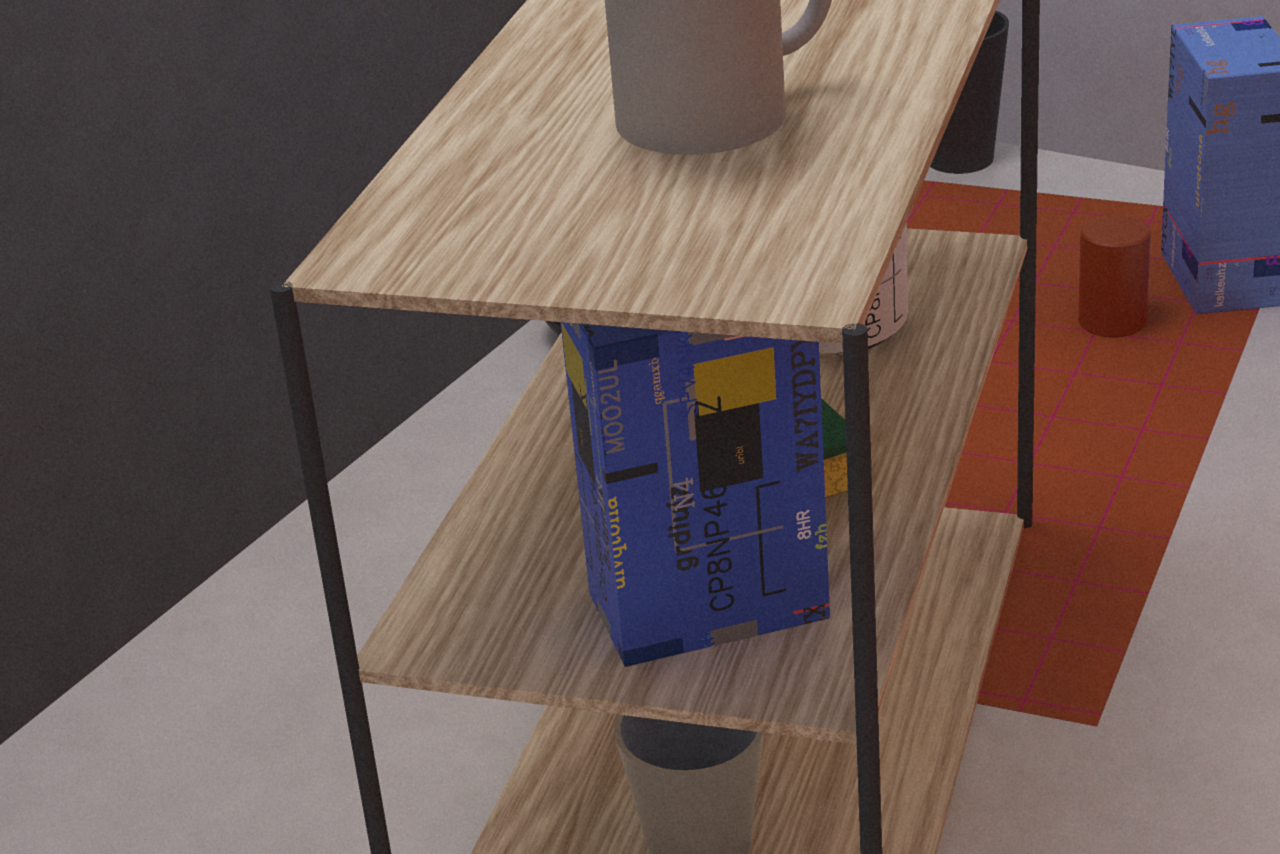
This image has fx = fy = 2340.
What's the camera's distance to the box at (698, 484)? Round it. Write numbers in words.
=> ninety-seven centimetres
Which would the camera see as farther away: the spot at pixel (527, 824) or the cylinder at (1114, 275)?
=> the cylinder at (1114, 275)
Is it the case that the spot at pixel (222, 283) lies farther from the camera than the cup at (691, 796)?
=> yes
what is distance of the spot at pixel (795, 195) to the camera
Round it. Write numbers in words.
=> ninety-six centimetres
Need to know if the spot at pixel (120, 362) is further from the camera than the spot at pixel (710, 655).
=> yes
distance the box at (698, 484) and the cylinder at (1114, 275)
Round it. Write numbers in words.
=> sixty-nine centimetres
